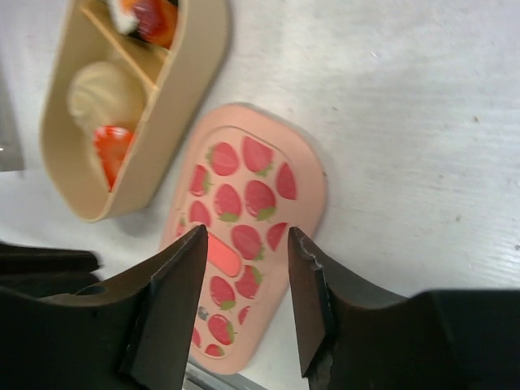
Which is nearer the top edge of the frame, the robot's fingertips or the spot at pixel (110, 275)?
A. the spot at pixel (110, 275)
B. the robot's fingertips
B. the robot's fingertips
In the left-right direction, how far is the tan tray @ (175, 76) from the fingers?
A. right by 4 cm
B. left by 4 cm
B. left by 4 cm
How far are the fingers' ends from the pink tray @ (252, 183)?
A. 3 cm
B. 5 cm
B. 5 cm
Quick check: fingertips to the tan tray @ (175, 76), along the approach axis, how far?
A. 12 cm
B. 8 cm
B. 8 cm
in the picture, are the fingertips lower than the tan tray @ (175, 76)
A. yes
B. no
A. yes
